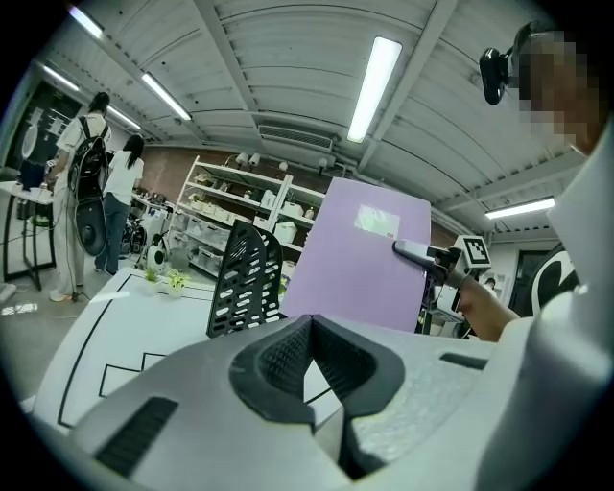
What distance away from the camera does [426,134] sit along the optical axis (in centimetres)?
132.4

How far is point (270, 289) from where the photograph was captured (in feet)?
1.17

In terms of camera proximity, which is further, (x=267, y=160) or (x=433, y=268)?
(x=267, y=160)

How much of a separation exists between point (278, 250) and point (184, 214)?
2.88m

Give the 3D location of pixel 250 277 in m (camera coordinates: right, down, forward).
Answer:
(-0.120, 0.069, 0.286)

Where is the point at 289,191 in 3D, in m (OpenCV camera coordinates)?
(-0.340, -0.935, 2.438)

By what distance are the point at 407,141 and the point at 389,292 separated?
247.2 centimetres

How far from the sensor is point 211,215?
86.92 inches

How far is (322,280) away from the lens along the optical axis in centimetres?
25.4

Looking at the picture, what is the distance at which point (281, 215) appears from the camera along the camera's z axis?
2315 millimetres

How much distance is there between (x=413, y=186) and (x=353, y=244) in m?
3.31

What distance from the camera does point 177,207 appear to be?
2270 mm

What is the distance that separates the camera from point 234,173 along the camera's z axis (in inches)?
90.23

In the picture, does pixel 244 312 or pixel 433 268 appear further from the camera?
pixel 244 312

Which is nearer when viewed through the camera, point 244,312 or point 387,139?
point 244,312

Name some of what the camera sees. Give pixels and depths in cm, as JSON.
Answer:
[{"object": "folder", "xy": [360, 254], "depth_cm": 26.6}, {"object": "file holder", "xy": [244, 278], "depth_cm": 29.0}]

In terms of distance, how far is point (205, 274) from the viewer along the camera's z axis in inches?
90.13

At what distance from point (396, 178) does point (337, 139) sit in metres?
1.67
